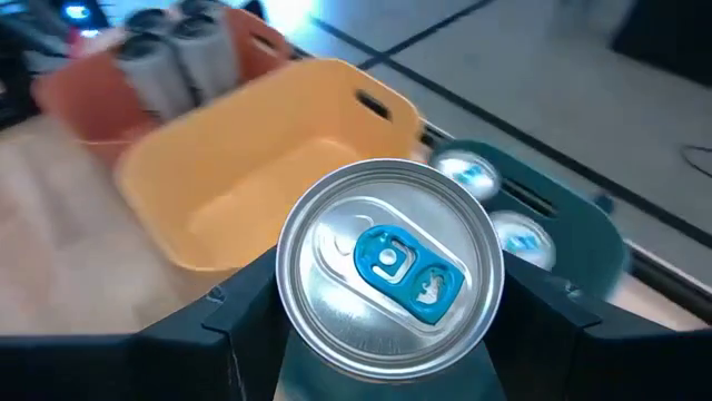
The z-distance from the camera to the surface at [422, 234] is 8.9 centimetres.
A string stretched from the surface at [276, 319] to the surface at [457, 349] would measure 4.0 centimetres.
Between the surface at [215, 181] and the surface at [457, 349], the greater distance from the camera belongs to the surface at [215, 181].
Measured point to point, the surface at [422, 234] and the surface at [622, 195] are 179.0 centimetres apart.
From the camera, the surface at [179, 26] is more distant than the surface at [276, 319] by 33.1 centimetres.
